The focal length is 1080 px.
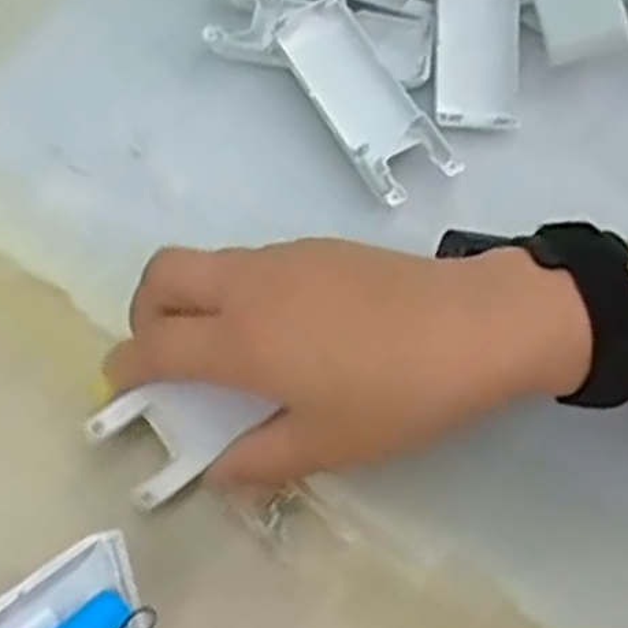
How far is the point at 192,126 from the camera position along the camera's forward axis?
481 mm

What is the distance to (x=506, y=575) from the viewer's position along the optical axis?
0.405m

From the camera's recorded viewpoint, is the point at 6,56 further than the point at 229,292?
Yes

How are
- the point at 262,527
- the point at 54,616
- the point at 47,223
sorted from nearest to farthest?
the point at 54,616, the point at 262,527, the point at 47,223

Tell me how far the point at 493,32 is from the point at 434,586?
0.815ft

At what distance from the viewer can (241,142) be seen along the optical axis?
0.478 meters

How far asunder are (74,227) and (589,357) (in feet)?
0.725

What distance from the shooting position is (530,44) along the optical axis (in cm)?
48.8

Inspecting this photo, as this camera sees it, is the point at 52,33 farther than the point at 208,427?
Yes

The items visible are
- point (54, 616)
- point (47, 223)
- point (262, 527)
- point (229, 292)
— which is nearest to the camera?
point (54, 616)

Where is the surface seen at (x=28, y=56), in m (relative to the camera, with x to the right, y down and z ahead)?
(-0.130, -0.116, 0.484)

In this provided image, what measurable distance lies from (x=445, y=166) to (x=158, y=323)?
0.512 feet

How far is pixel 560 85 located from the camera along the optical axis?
0.487 m

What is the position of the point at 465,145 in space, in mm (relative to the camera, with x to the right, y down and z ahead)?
(67, -75, 473)

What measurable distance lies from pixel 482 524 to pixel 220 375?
11.8 centimetres

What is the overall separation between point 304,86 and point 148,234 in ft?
0.320

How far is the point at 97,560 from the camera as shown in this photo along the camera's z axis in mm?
340

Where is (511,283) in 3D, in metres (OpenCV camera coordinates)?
(0.067, -0.010, 0.367)

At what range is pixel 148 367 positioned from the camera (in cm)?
37.9

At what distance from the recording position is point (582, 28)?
1.681ft

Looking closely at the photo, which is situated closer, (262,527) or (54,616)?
(54,616)

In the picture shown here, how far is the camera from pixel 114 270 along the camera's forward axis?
44.7cm

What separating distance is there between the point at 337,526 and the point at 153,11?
25.1 centimetres
